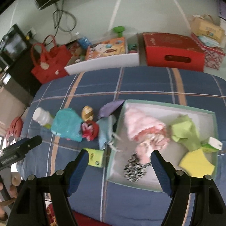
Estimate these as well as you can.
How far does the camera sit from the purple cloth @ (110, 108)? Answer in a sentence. The camera sees the purple cloth @ (110, 108) at a depth of 30.8 centimeters.
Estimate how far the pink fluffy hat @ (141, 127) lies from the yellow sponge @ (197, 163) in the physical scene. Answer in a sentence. The yellow sponge @ (197, 163) and the pink fluffy hat @ (141, 127) sit about 17.3 centimeters from each other.
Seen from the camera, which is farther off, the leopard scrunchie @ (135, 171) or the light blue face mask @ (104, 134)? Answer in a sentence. Between the leopard scrunchie @ (135, 171) and the light blue face mask @ (104, 134), the more distant from the lens is the light blue face mask.
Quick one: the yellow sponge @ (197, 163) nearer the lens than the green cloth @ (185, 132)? Yes.
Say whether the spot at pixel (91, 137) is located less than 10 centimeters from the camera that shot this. No.
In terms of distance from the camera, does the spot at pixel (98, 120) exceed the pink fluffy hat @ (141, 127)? Yes.
